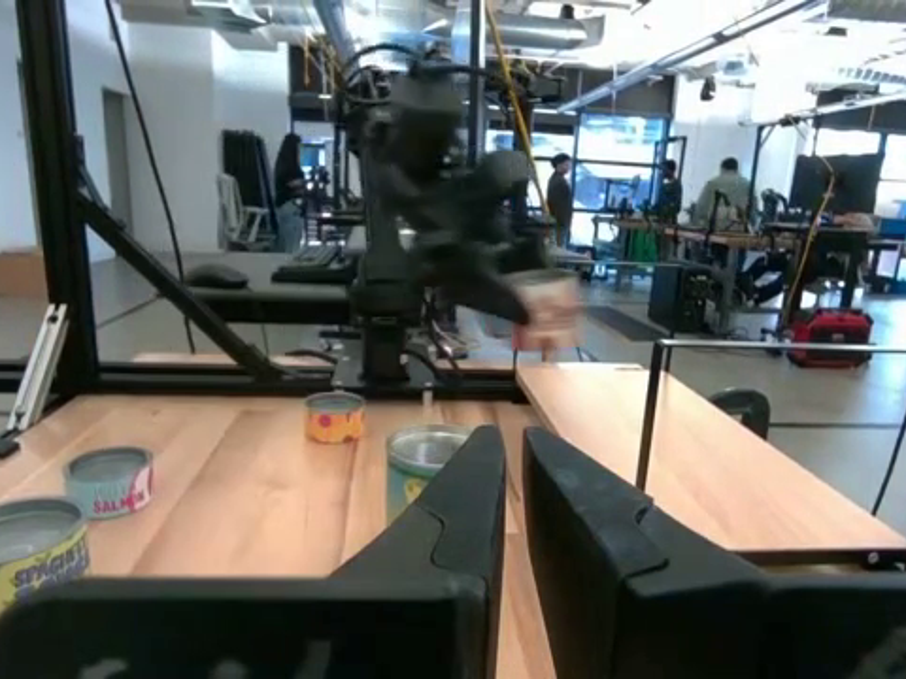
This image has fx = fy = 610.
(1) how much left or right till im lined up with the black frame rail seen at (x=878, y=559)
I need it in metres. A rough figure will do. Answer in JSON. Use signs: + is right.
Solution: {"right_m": 0.26}
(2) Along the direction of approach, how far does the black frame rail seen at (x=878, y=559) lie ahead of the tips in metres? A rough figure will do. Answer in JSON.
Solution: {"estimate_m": 0.23}
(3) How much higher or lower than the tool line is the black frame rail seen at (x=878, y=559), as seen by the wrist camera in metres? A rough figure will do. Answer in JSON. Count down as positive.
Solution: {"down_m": 0.22}
